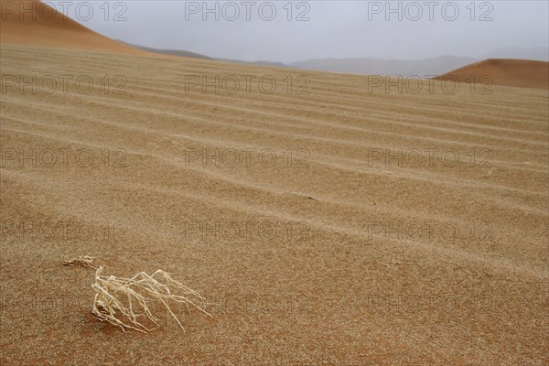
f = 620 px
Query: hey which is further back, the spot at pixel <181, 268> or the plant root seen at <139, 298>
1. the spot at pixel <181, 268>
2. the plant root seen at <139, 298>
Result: 1
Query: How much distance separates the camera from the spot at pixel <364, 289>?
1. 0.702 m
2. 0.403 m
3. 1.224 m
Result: 3
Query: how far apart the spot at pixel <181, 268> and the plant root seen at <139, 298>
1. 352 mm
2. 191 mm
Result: 2
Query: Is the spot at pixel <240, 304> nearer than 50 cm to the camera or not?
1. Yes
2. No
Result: 2
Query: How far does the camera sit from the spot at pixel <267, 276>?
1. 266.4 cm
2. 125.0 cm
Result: 2
